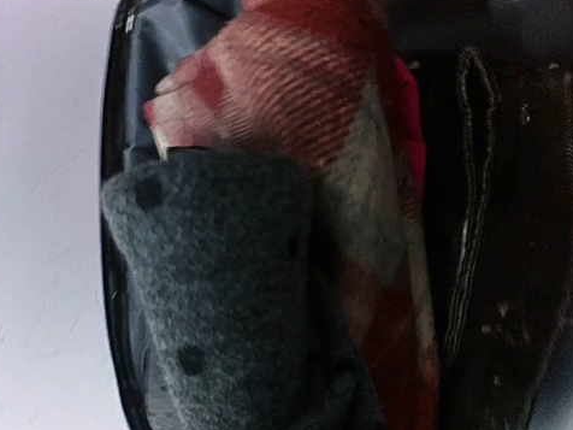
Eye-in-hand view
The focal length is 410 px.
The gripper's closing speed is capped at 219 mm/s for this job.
Q: Which is nearer to the camera, would you say: the spot at pixel (x=446, y=305) or the spot at pixel (x=118, y=300)? Answer in a sentence.
A: The spot at pixel (x=446, y=305) is nearer the lens.
Q: If I'm looking through this camera, how far away is the spot at pixel (x=126, y=357) in mm? Answer in a sentence.
A: Its depth is about 363 mm.
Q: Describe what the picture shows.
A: Several fabric items, including a dark grey spotted one and a red and cream patterned one, lie together in a dark-rimmed container beside a pale surface.
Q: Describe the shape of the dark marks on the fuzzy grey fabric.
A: The marks are roughly round dots.
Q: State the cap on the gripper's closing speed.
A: The closing speed is capped at 219 mm/s.
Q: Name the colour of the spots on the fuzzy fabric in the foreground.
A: The spots are black.
Q: How far from the camera would you say the bunched grey cloth at (x=219, y=295) is in mm? Tell me briefly.
A: Roughly 68 mm.
